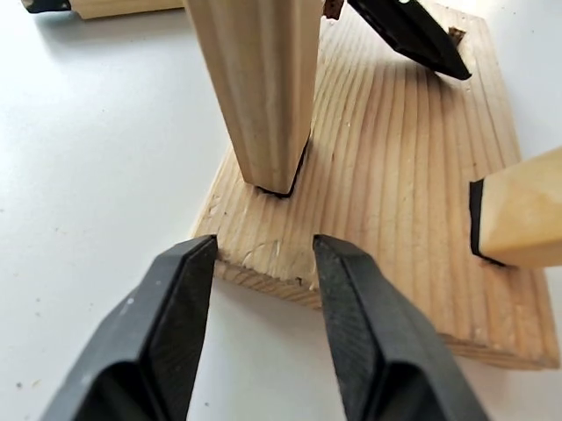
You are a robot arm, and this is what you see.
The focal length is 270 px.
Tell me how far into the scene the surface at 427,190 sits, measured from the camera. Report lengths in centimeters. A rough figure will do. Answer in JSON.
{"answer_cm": 12}
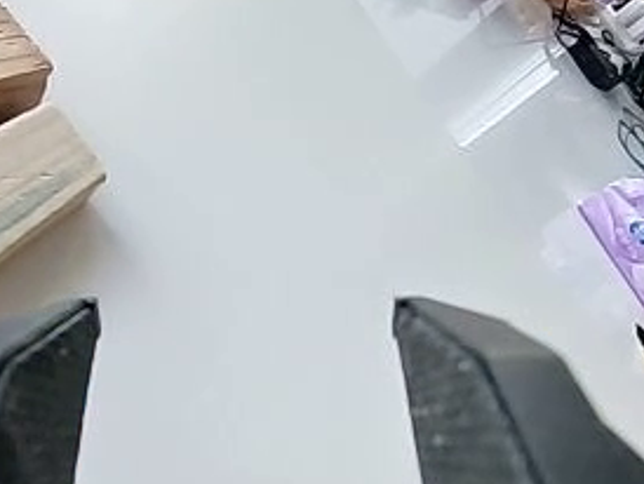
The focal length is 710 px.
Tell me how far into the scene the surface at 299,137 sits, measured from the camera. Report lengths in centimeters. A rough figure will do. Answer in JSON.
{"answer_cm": 41}
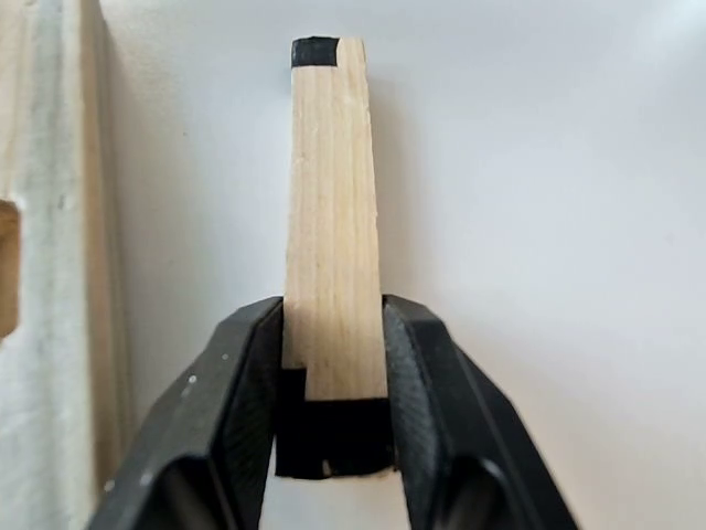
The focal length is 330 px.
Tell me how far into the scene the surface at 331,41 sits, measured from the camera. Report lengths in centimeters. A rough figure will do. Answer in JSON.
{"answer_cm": 12}
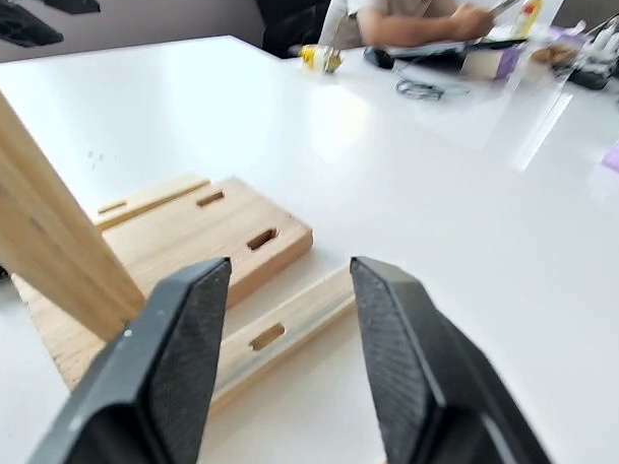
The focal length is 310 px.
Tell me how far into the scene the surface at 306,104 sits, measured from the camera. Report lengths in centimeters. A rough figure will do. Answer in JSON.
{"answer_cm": 64}
